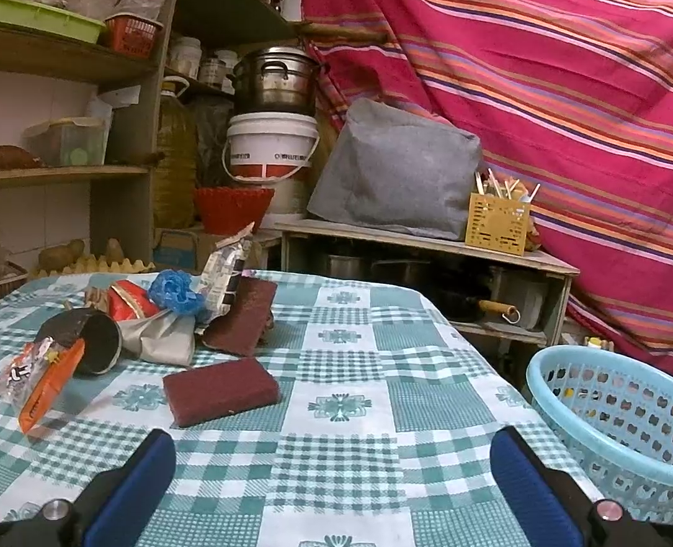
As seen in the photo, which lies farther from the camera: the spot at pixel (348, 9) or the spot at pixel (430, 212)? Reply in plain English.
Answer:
The spot at pixel (348, 9) sits farther back.
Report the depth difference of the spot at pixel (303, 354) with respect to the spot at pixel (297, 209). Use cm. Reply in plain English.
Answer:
Approximately -84.3 cm.
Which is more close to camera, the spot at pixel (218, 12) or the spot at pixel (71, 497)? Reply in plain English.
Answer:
The spot at pixel (71, 497) sits closer.
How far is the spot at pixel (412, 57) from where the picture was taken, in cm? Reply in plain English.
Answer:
The depth is 116.8 cm.
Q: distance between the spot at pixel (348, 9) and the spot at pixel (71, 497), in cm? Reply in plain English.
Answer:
Approximately 156.8 cm.
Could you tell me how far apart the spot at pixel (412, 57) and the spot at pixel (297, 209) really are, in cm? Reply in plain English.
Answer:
Roughly 67.9 cm.
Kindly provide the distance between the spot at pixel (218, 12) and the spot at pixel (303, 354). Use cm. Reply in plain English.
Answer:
Somewhere around 120.2 cm.
